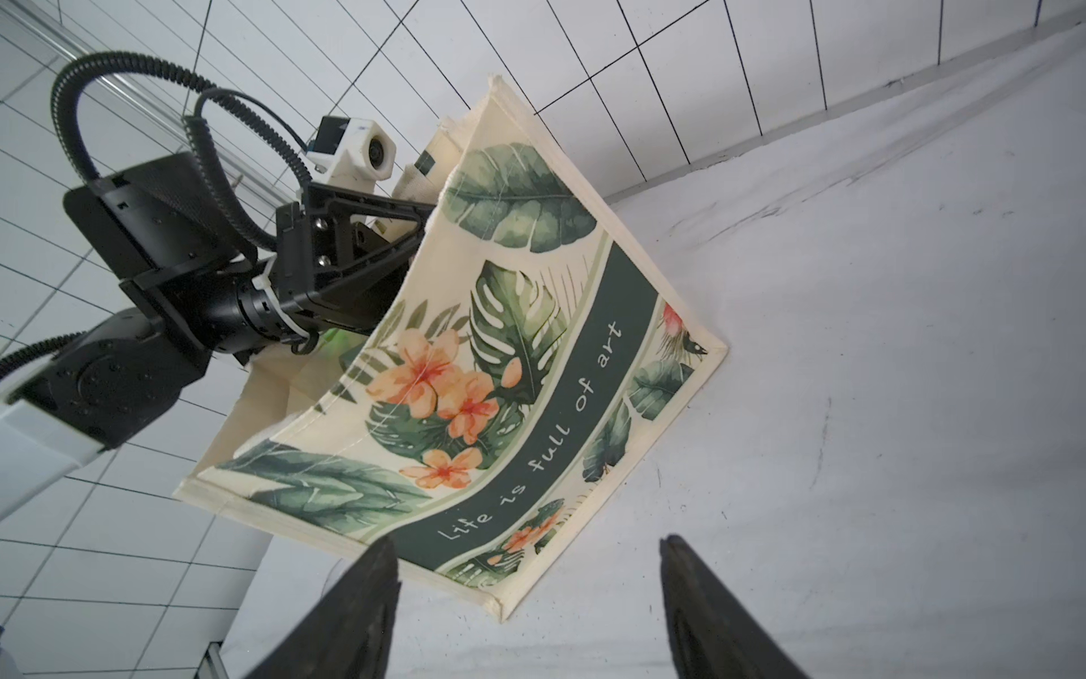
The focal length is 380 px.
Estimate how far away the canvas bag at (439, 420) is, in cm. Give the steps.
True size ≈ 26.0 cm
Opposite edges: (335, 553), (608, 207)
Size in pixels = √((608 − 335)² + (553 − 207)²) = 441 px
Distance from the camera = focal length × true size / size in pixels = 380 × 26.0 / 441 = 22.4 cm
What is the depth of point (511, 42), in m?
0.41
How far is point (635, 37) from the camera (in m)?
0.38
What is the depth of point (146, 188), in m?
0.22
